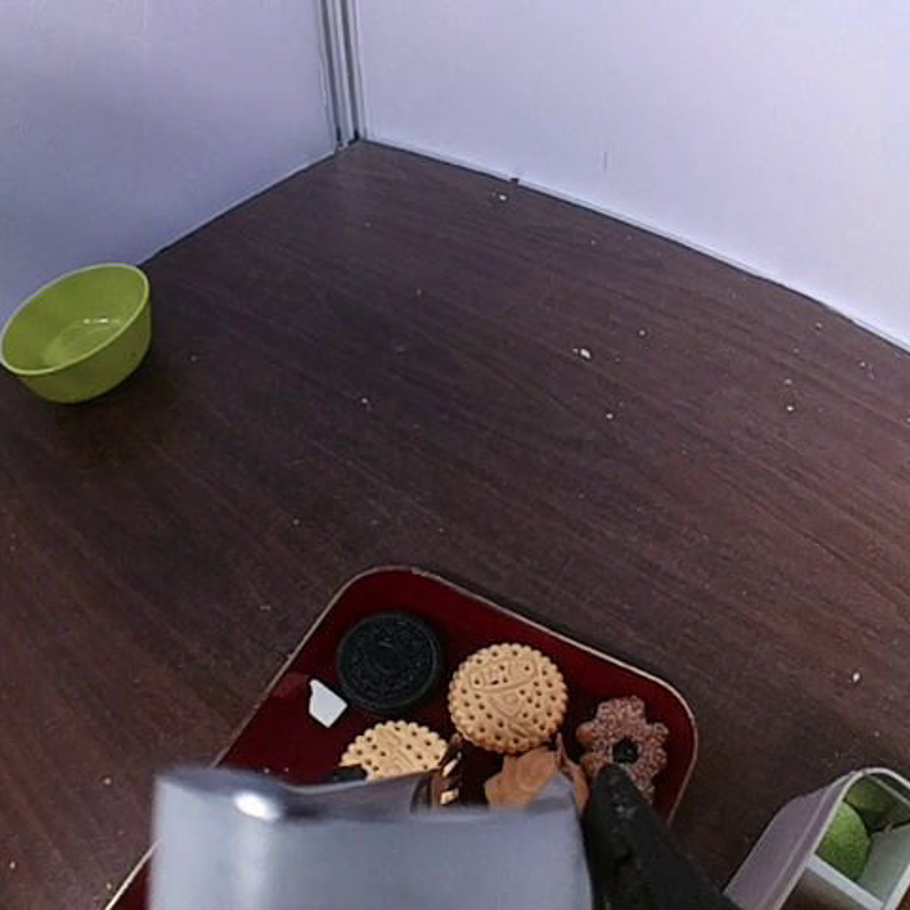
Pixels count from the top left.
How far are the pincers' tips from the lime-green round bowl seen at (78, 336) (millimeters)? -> 440 mm
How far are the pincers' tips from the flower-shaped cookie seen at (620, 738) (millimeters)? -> 171 mm
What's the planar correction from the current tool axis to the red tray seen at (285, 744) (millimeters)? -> left by 78 mm; down by 124 mm
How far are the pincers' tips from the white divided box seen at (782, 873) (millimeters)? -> 162 mm
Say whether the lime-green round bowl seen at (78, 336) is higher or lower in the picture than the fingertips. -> higher
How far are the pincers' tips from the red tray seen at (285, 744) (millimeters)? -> 185 mm
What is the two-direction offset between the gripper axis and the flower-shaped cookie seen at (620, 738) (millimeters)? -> right by 62 mm; down by 116 mm
